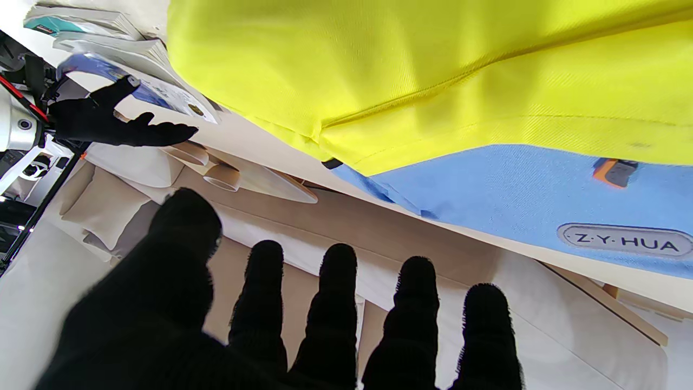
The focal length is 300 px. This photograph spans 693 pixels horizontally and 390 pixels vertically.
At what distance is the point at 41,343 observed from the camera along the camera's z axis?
2.309 feet

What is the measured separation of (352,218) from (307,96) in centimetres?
40.8

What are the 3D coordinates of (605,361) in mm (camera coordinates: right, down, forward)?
(403, 236, 426)

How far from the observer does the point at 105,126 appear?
1.372 ft

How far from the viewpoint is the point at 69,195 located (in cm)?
88.2

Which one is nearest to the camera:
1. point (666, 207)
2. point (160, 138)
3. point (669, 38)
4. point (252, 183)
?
point (669, 38)

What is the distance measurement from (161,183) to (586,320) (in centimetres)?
98.2

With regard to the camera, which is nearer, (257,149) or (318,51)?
(318,51)

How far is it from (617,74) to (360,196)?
424mm

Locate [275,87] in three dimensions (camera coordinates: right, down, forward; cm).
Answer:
(-3.8, -7.7, 20.0)

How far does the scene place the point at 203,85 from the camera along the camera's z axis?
0.639ft

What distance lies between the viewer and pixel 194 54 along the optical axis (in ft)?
0.542

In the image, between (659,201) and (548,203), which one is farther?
(548,203)

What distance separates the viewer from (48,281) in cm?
78.4

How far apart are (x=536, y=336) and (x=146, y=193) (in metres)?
0.965

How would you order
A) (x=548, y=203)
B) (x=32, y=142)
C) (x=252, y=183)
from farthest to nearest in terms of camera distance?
1. (x=252, y=183)
2. (x=32, y=142)
3. (x=548, y=203)

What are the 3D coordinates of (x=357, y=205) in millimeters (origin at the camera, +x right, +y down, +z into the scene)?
(53, 8, 606)

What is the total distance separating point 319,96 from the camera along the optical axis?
20.7 centimetres

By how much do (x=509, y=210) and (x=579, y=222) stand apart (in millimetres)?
43

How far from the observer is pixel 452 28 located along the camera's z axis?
5.33 inches

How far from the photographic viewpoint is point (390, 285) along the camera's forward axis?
0.522 meters

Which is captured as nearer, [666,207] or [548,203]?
[666,207]

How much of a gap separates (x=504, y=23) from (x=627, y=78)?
49mm
